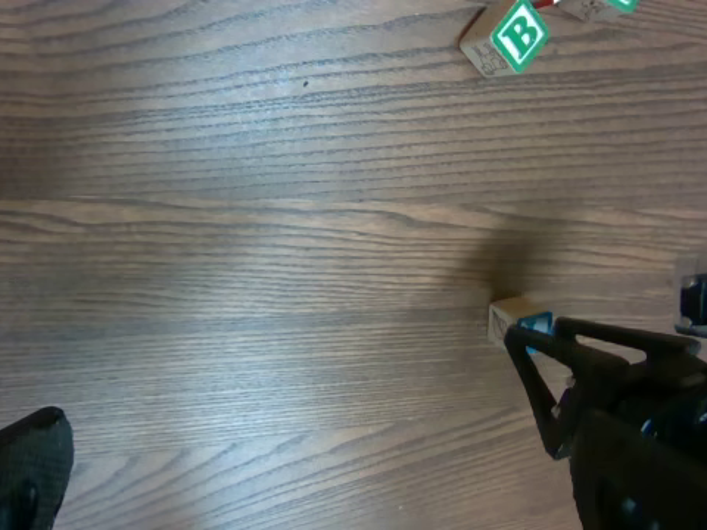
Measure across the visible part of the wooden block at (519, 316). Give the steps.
True span ~ 4.0 cm
Opposite edges: (488, 327), (544, 309)
Apparent span = sqrt((544 - 488)**2 + (327 - 309)**2) = 59 px
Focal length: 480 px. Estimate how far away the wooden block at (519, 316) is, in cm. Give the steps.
Depth = focal length * true span / apparent span = 480 * 4.0 / 59 = 32.5 cm
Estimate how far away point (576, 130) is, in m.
0.329
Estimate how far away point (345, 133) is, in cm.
28.0
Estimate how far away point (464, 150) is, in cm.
30.8
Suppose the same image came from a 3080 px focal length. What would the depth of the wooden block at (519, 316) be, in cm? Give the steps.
Depth = focal length * true span / apparent span = 3080 * 4.0 / 59 = 208.8 cm
